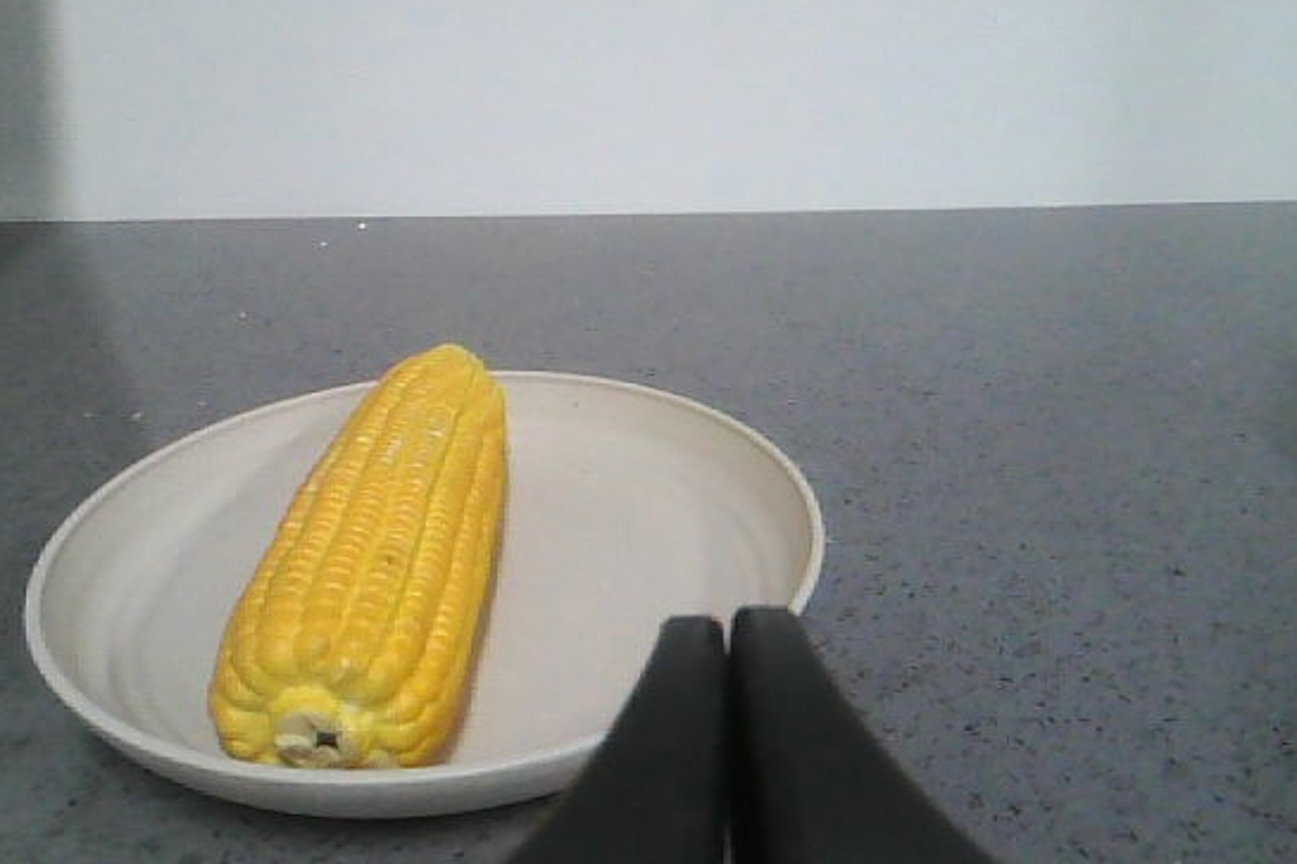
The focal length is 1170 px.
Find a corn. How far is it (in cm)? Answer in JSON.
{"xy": [346, 660], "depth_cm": 22.8}
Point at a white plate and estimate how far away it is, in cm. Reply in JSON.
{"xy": [650, 510], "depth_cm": 36.2}
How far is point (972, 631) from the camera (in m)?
0.318
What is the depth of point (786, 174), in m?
0.706
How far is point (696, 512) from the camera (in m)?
0.360
